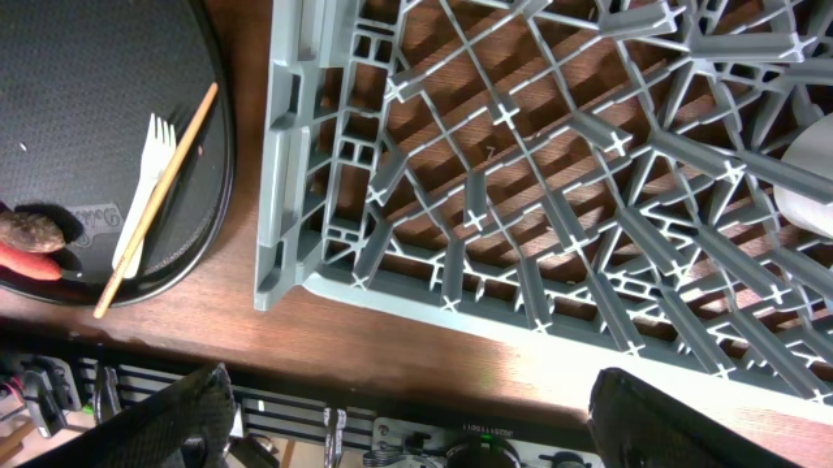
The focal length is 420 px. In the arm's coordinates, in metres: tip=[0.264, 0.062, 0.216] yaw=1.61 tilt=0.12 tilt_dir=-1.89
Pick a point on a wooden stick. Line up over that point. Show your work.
Wooden stick: pixel (165, 181)
Going straight down, the gripper lands at: (451, 165)
Error right in the picture ≈ -0.218 m
Error up in the picture ≈ -0.016 m
Picture right, in the arm's axes = (cos(yaw), sin(yaw)) = (cos(1.61), sin(1.61)) = (-0.039, 0.999)
Picture up, in the arm's axes = (-sin(yaw), cos(yaw)) = (-0.999, -0.039)
Move = error right · picture right + error up · picture up = -0.218 · (-0.039, 0.999) + (-0.016) · (-0.999, -0.039) = (0.024, -0.217) m
Goal = tip + move = (0.264, 0.062) + (0.024, -0.217) = (0.288, -0.155) m
Distance to move = √(0.024² + (-0.217)²) = 0.218 m
Lined up before moving (within 0.02 m)? 0.218 ≥ 0.02, so no
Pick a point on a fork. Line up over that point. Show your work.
Fork: pixel (160, 142)
Going straight down, the gripper lands at: (451, 165)
Error right in the picture ≈ -0.224 m
Error up in the picture ≈ 0.011 m
Picture right, in the arm's axes = (cos(yaw), sin(yaw)) = (cos(1.61), sin(1.61)) = (-0.039, 0.999)
Picture up, in the arm's axes = (-sin(yaw), cos(yaw)) = (-0.999, -0.039)
Move = error right · picture right + error up · picture up = -0.224 · (-0.039, 0.999) + 0.011 · (-0.999, -0.039) = (-0.002, -0.224) m
Goal = tip + move = (0.264, 0.062) + (-0.002, -0.224) = (0.262, -0.162) m
Distance to move = √((-0.002)² + (-0.224)²) = 0.224 m
Lined up before moving (within 0.02 m)? 0.224 ≥ 0.02, so no
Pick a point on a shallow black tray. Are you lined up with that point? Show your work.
Shallow black tray: pixel (108, 60)
Going straight down, the gripper lands at: (451, 165)
Error right in the picture ≈ -0.251 m
Error up in the picture ≈ 0.070 m
Picture right, in the arm's axes = (cos(yaw), sin(yaw)) = (cos(1.61), sin(1.61)) = (-0.039, 0.999)
Picture up, in the arm's axes = (-sin(yaw), cos(yaw)) = (-0.999, -0.039)
Move = error right · picture right + error up · picture up = -0.251 · (-0.039, 0.999) + 0.070 · (-0.999, -0.039) = (-0.060, -0.253) m
Goal = tip + move = (0.264, 0.062) + (-0.060, -0.253) = (0.204, -0.191) m
Distance to move = √((-0.060)² + (-0.253)²) = 0.260 m
Lined up (within 0.02 m)? 0.260 ≥ 0.02, so no
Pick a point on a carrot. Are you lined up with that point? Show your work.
Carrot: pixel (33, 265)
Going straight down, the gripper lands at: (451, 165)
Error right in the picture ≈ -0.360 m
Error up in the picture ≈ -0.097 m
Picture right, in the arm's axes = (cos(yaw), sin(yaw)) = (cos(1.61), sin(1.61)) = (-0.039, 0.999)
Picture up, in the arm's axes = (-sin(yaw), cos(yaw)) = (-0.999, -0.039)
Move = error right · picture right + error up · picture up = -0.360 · (-0.039, 0.999) + (-0.097) · (-0.999, -0.039) = (0.111, -0.356) m
Goal = tip + move = (0.264, 0.062) + (0.111, -0.356) = (0.375, -0.294) m
Distance to move = √(0.111² + (-0.356)²) = 0.373 m
Lined up (within 0.02 m)? 0.373 ≥ 0.02, so no
